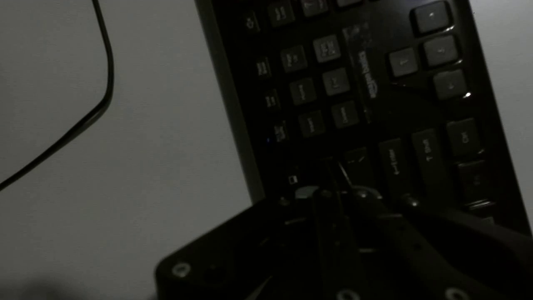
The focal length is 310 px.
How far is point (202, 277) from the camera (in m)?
0.084
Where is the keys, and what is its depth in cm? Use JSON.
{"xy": [344, 114], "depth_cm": 17.3}
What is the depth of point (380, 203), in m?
0.121
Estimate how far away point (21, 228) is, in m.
0.232
